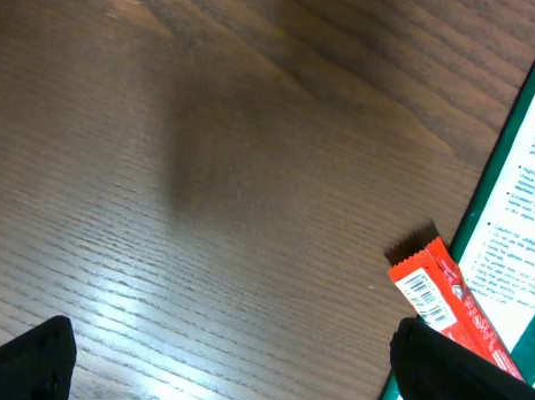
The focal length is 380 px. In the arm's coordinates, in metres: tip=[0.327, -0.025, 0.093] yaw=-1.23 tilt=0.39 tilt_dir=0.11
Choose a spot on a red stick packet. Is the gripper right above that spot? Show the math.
Red stick packet: at (426, 276)
Going straight down, the gripper lands at: (211, 254)
Gap right in the picture ~ 0.110 m
Gap up in the picture ~ -0.008 m
Picture right, in the arm's axes = (cos(yaw), sin(yaw)) = (cos(-1.23), sin(-1.23)) = (0.334, -0.942)
Picture up, in the arm's axes = (-sin(yaw), cos(yaw)) = (0.942, 0.334)
Move = gap right * picture right + gap up * picture up = 0.110 * (0.334, -0.942) + (-0.008) * (0.942, 0.334) = (0.029, -0.106) m
New position = tip + move = (0.327, -0.025) + (0.029, -0.106) = (0.356, -0.131) m
Distance to move = sqrt(0.029**2 + (-0.106)**2) = 0.110 m
Lined up (within 0.02 m)? 0.110 >= 0.02, so no
